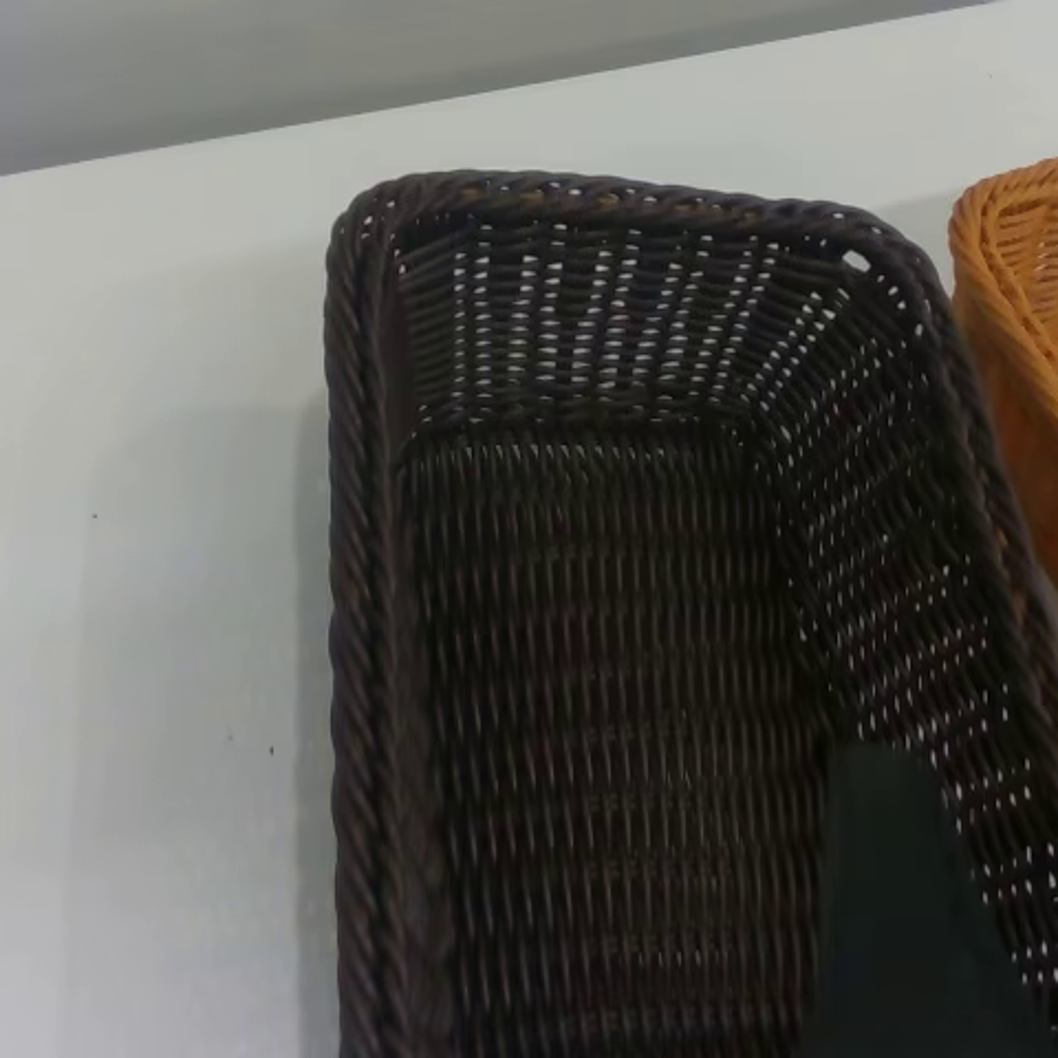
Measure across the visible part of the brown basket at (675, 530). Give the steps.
Physical span ~ 20.1 cm
Opposite edges: (333, 622), (1040, 612)
Span in pixels = sqrt((1040 - 333)**2 + (622 - 612)**2) = 707 px
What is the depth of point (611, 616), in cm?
46.3
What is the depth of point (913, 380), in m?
0.447
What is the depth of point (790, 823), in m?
0.440
